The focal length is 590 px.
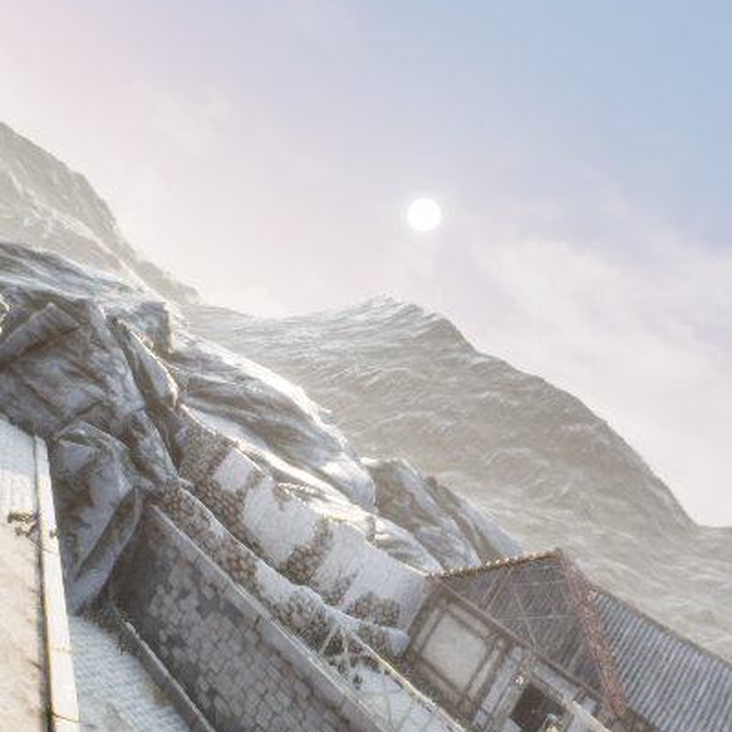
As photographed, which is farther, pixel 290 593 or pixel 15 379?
pixel 15 379

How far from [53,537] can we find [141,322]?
16.8 m

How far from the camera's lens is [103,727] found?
12.6 m

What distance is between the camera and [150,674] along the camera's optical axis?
15.8 m

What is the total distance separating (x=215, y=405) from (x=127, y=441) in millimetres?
9670

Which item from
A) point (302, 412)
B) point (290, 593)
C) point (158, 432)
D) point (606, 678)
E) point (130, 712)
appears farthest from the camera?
point (302, 412)

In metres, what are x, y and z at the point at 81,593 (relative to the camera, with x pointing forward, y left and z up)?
(16.31, 8.41, -6.74)

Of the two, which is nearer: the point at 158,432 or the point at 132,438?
the point at 132,438

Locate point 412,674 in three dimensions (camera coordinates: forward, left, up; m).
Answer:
(19.12, -1.36, -9.89)

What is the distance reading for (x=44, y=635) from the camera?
819 cm

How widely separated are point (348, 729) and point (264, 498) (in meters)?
7.09

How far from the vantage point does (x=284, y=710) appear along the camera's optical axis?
14.6 m

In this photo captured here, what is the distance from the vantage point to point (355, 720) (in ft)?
45.5

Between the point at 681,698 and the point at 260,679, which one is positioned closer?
the point at 260,679

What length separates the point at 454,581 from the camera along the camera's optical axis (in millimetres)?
20070

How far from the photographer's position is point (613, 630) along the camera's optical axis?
2341 centimetres

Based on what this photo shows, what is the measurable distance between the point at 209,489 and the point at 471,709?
1069cm

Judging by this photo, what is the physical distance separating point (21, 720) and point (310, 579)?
1105cm

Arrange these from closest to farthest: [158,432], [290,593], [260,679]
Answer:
[260,679], [290,593], [158,432]

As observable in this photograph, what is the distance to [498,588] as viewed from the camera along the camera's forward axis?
63.8ft

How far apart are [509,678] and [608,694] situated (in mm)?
2879

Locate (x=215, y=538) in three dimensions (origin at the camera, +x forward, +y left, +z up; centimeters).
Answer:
(1783, 479, -543)

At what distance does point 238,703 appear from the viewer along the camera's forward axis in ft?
49.1
